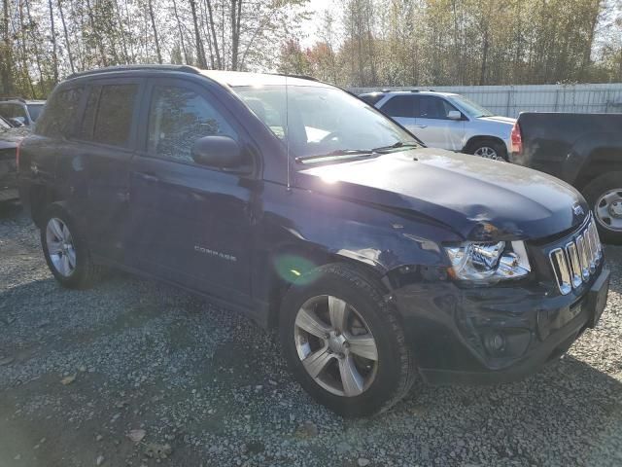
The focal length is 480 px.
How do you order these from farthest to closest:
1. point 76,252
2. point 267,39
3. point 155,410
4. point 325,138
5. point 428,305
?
point 267,39, point 76,252, point 325,138, point 155,410, point 428,305

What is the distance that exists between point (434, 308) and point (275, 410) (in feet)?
3.56

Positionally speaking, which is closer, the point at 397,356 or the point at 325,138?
the point at 397,356

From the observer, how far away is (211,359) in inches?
124

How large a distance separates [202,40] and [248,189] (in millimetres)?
18310

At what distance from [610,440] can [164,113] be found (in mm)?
3270

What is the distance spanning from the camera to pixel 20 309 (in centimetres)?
403

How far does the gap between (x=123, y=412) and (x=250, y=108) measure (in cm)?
189

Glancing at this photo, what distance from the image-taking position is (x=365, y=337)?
7.94 ft

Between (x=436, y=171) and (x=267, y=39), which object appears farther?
(x=267, y=39)

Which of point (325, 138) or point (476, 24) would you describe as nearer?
point (325, 138)

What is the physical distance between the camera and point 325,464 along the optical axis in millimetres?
2260

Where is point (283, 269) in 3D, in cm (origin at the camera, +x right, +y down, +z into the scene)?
(-16, 20, 275)

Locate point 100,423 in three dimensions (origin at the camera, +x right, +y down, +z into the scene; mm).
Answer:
(-1119, 1010, 2562)

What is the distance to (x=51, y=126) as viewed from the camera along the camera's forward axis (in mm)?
4398

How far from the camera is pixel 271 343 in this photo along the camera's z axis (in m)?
3.34

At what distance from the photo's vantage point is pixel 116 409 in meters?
2.68

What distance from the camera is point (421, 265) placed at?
2.21m

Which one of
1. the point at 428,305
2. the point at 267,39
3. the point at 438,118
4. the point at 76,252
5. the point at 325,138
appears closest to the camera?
the point at 428,305

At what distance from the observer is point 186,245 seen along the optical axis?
319 centimetres

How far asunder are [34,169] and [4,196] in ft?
10.4

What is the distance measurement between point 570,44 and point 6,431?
23574mm

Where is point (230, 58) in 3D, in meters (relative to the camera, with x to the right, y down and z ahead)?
(-3.21, -6.98, 19.28)
